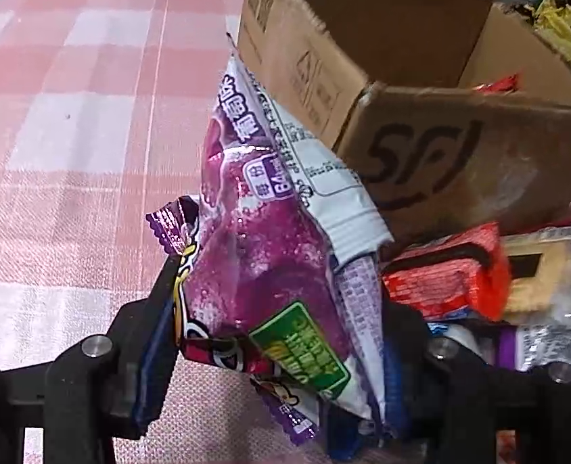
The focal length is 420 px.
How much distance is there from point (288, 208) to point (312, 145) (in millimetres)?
20

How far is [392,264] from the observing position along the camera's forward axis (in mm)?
213

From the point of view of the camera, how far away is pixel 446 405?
67 mm

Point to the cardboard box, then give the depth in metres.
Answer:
[391,101], 0.142 metres

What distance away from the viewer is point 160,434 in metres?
0.167

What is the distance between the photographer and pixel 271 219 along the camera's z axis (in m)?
0.092

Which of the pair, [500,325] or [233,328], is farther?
[500,325]

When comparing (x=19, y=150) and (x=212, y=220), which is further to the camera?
(x=19, y=150)

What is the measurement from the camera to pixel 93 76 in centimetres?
32.3

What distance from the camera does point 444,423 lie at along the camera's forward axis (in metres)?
0.063

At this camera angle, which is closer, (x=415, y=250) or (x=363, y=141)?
(x=363, y=141)

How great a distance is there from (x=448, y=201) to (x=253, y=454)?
153 mm

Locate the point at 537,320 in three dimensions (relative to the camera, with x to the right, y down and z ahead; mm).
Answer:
(125, 49, 178)

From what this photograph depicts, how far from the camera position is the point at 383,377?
8.3cm

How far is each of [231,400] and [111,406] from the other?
0.124m

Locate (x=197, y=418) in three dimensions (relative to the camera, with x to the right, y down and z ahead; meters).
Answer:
(-0.039, 0.087, 0.175)

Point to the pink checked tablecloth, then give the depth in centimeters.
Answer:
(26, 155), 25.1 centimeters

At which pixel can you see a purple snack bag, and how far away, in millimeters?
[283,270], 91 millimeters

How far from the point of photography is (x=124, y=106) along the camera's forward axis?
30.4 centimetres

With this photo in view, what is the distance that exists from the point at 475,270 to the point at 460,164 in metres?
0.049
